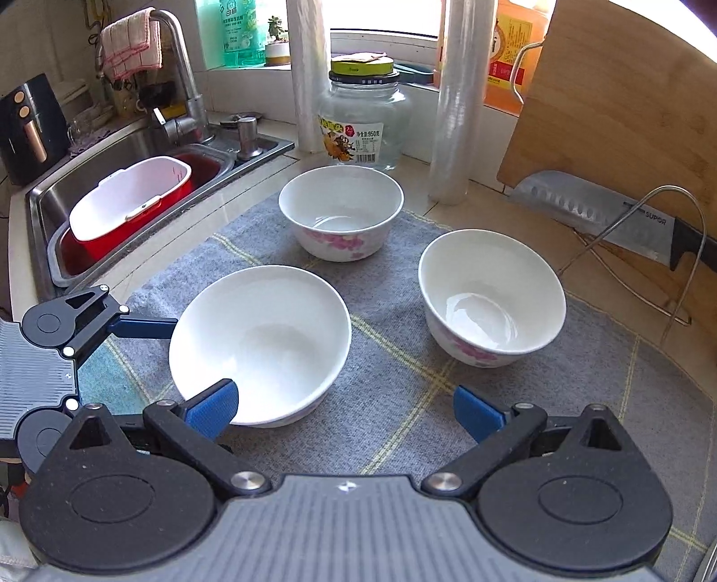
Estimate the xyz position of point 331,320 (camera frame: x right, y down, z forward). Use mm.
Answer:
(-9, 8, 201)

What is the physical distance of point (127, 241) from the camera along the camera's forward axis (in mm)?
326

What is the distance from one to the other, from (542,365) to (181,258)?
0.340 m

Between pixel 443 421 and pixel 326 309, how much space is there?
10.6 cm

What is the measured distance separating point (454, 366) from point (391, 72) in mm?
315

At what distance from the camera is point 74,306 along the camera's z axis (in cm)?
17.6

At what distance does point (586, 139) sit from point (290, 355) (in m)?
0.317

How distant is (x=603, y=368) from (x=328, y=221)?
293 mm

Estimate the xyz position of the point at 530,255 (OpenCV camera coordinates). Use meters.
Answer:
(0.142, -0.039, 0.228)

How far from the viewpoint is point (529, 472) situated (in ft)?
0.163

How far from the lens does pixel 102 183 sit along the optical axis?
1.396 feet

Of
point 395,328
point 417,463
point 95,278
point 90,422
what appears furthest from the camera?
point 95,278

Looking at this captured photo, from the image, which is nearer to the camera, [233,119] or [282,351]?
[282,351]

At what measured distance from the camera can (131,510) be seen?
3.9 cm

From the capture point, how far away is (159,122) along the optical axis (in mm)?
469

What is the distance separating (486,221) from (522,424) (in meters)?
0.311

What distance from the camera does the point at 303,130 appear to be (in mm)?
421

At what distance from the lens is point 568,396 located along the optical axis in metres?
0.205

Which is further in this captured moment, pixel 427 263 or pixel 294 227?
pixel 294 227

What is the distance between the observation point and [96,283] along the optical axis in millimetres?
299

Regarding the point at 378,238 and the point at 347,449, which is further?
the point at 378,238

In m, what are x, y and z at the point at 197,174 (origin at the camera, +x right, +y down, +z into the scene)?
(-0.227, -0.202, 0.445)

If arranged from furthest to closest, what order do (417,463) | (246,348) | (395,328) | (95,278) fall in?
(95,278), (395,328), (246,348), (417,463)
